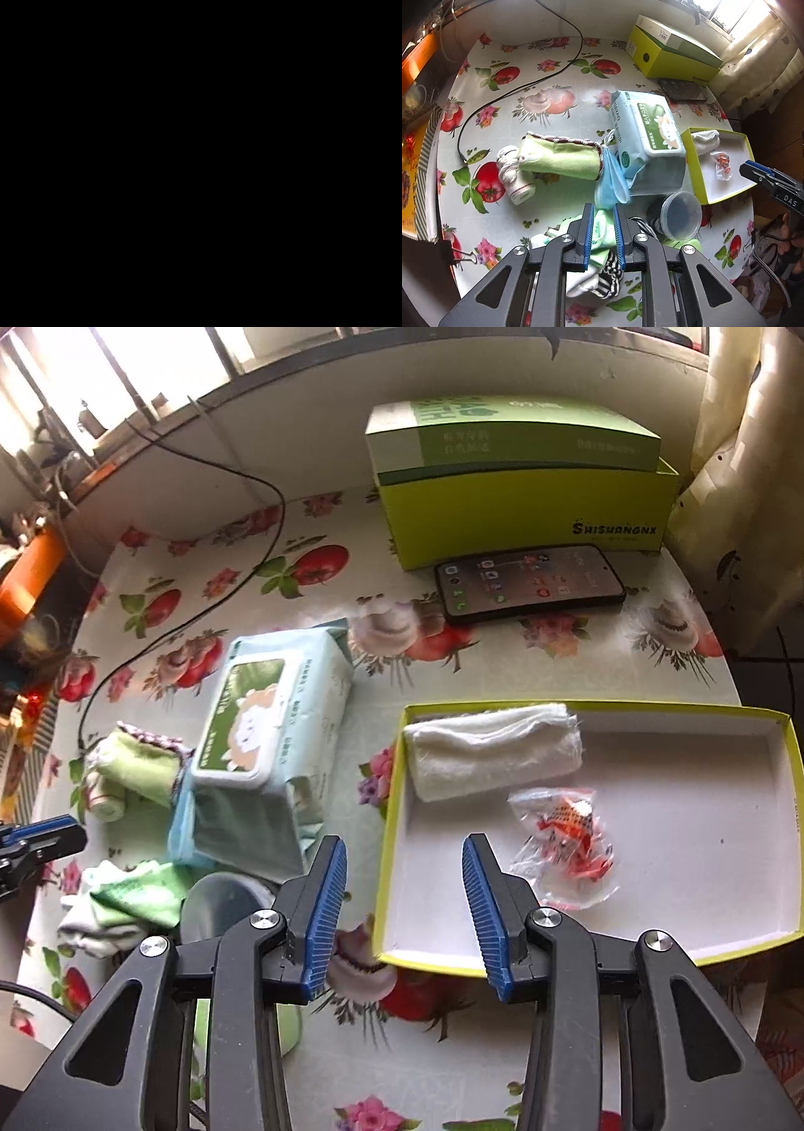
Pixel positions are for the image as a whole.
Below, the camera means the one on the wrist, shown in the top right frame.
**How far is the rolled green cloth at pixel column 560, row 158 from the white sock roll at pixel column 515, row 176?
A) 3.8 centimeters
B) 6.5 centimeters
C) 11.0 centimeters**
B

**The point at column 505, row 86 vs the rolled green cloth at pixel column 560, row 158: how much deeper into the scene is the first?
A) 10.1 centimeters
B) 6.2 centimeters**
B

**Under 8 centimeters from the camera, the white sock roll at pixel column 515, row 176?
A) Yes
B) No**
B

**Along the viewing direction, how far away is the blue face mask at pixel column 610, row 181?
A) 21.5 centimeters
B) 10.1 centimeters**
A

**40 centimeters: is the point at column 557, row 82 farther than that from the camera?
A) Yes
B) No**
B

